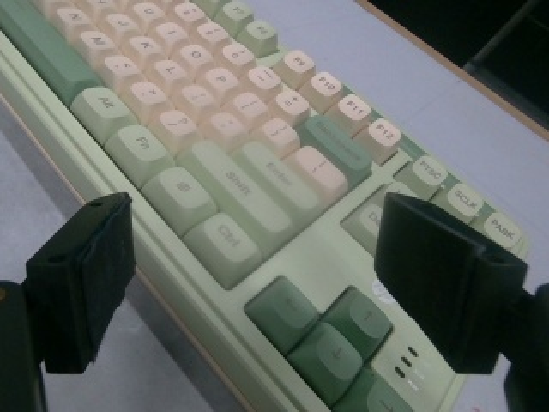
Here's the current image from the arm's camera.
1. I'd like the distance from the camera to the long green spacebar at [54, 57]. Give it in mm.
149 mm
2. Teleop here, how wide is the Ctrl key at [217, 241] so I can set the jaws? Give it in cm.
2.2 cm
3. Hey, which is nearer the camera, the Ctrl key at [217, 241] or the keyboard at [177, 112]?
The Ctrl key
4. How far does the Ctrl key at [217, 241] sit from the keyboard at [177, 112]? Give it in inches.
2.3 in
